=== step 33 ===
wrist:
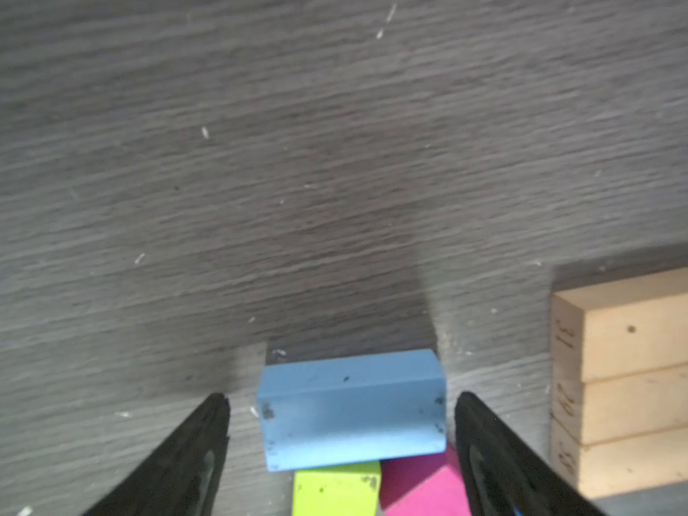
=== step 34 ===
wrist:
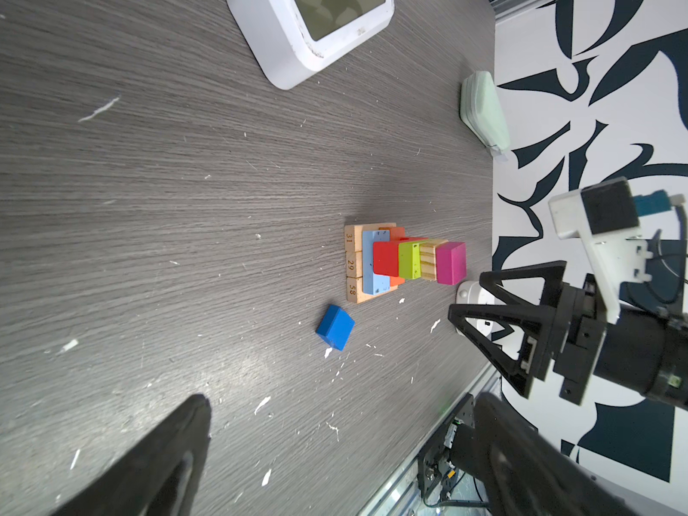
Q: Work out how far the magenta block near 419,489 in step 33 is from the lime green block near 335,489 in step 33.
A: 0.030 meters
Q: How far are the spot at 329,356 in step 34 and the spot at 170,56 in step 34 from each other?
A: 0.254 meters
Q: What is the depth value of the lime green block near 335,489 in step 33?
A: 0.102 meters
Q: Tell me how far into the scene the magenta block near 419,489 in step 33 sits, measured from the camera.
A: 0.105 meters
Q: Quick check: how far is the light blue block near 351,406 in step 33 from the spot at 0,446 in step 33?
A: 0.127 meters
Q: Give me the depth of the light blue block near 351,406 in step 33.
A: 0.093 meters
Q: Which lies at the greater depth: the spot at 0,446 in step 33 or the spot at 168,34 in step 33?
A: The spot at 0,446 in step 33
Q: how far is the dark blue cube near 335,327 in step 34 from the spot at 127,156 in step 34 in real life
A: 0.197 meters
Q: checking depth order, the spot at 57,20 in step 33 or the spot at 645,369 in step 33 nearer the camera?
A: The spot at 57,20 in step 33
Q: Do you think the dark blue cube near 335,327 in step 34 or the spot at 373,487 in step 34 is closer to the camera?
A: The dark blue cube near 335,327 in step 34
